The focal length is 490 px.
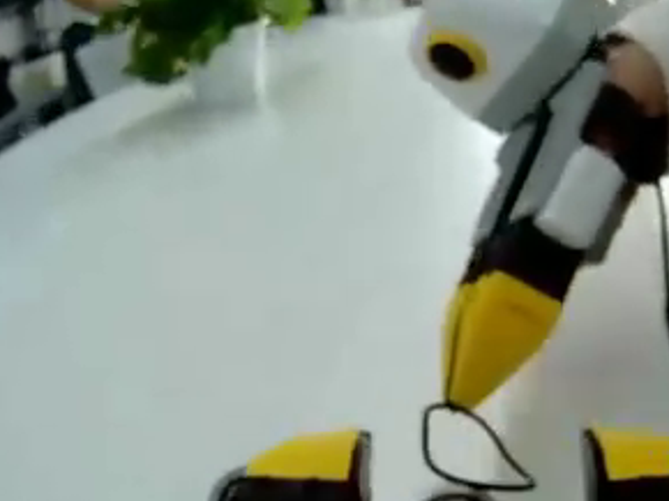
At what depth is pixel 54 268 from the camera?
1.394ft

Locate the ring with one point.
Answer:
(434, 451)

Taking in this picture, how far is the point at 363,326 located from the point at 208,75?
0.63 m

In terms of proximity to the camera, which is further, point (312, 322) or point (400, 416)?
point (312, 322)

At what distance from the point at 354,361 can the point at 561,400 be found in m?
0.11

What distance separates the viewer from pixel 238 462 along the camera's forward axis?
225mm

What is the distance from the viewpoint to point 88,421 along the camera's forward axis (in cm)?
26.0

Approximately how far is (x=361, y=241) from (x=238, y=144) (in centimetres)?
31.1

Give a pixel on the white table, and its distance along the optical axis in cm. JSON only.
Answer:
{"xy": [56, 331], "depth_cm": 34.2}

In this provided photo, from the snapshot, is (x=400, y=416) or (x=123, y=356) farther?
(x=123, y=356)

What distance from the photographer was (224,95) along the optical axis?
0.79m

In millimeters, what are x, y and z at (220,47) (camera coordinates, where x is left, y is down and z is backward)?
(198, -314, -729)

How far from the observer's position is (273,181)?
49.7 centimetres

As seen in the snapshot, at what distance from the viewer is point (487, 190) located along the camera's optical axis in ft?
1.32

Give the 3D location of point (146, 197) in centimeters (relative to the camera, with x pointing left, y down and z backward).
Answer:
(21.6, -5.4, -52.6)

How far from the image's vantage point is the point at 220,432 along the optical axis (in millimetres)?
242

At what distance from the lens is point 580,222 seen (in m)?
0.14

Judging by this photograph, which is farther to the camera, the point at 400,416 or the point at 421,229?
the point at 421,229
